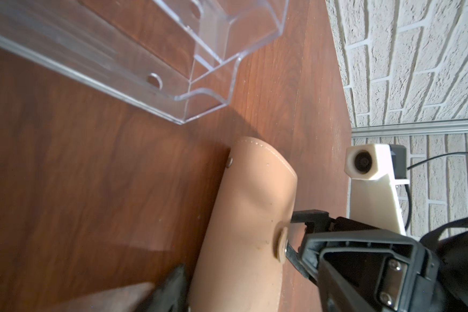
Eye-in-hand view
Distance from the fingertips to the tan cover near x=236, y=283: 1.1 cm.
